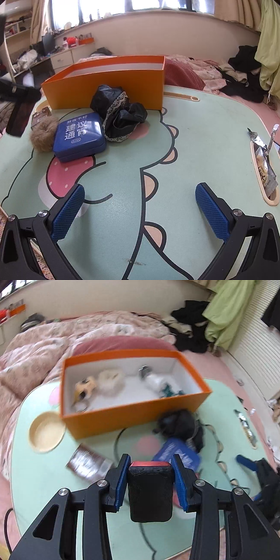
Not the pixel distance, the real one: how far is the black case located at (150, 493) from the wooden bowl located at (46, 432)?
About 205 mm.
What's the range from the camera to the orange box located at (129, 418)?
About 185 mm.
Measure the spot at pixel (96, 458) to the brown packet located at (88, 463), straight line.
About 13 mm.
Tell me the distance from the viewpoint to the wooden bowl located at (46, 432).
About 193 mm.
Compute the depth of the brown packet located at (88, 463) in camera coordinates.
About 158 mm.
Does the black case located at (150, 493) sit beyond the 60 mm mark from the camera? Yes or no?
Yes.
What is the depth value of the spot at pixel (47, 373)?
About 405 mm.
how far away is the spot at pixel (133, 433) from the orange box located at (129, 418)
About 38 mm.
